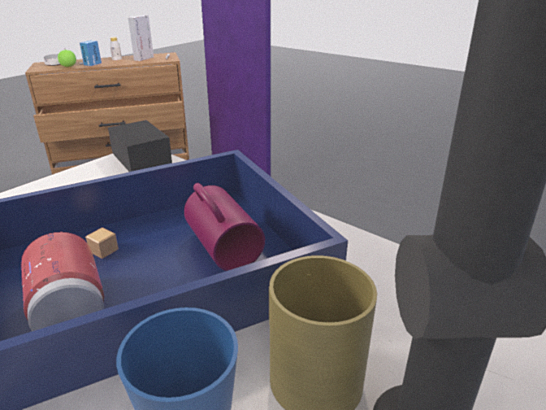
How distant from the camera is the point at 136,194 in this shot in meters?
0.67

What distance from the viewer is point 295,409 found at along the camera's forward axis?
39.2cm

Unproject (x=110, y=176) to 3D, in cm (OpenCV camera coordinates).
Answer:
(-23.9, -4.1, 64.7)

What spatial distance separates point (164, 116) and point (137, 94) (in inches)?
6.59

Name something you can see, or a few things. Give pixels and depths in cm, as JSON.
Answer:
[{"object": "mug", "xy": [213, 227], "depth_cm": 55.0}, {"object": "jar", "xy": [59, 281], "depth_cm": 43.3}, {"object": "box", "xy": [140, 146], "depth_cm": 80.9}]

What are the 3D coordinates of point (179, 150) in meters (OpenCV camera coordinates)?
(-0.475, -0.280, 2.262)

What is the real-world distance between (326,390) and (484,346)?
0.14 meters

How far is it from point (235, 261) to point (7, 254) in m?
0.32

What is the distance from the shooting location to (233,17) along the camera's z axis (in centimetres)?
185.2

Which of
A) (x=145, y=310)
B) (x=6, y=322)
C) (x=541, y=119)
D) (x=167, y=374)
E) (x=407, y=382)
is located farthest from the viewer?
(x=6, y=322)

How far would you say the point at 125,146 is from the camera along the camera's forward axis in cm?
80.3

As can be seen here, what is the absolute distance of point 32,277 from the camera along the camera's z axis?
446 mm

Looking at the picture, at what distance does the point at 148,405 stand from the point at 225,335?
0.08 meters

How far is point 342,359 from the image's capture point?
35.7 centimetres

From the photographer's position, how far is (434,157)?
267.1 cm

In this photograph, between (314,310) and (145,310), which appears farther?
(314,310)

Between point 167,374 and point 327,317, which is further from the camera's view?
point 327,317

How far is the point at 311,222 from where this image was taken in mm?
547
